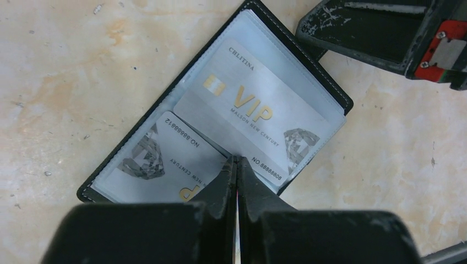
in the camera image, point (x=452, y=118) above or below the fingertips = above
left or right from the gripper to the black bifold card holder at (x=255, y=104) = right
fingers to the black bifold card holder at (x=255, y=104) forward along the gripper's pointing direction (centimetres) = 3
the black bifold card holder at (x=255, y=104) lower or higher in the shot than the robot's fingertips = higher
